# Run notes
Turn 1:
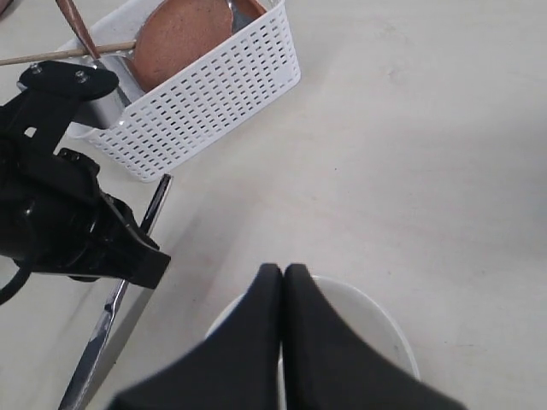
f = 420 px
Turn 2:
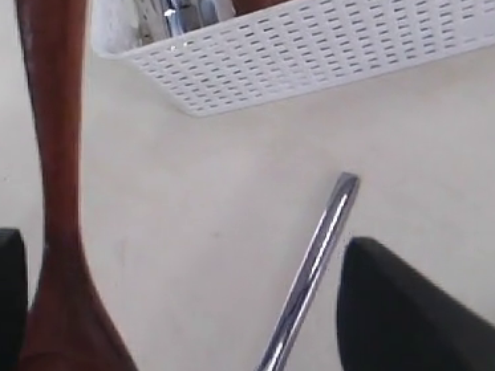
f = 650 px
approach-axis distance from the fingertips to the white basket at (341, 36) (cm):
21.5
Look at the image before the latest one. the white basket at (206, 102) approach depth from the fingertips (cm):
28.0
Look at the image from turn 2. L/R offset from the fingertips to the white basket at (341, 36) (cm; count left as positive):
-8.7
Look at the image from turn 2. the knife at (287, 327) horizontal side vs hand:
right
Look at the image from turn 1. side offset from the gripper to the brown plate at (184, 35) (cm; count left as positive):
8.7
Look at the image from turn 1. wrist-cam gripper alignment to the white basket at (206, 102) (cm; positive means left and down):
5.8, -1.4
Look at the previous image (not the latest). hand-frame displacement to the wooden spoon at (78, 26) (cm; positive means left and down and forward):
16.8, -7.7, 29.8
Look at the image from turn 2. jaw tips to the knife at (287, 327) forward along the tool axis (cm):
16.4
